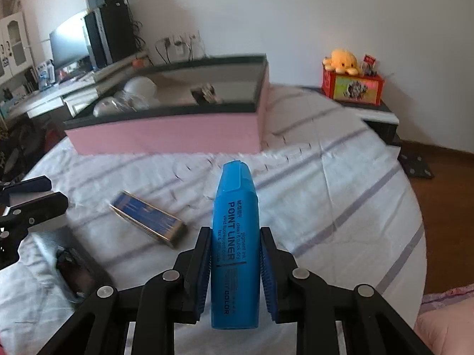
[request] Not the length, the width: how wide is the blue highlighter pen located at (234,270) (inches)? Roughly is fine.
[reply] About 1 inch.
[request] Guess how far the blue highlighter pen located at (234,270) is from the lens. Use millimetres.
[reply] That's 91 millimetres.
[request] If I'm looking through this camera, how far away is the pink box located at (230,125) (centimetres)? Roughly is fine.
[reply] Maybe 21 centimetres.
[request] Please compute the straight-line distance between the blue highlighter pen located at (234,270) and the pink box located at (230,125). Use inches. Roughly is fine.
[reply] Estimated: 6 inches.
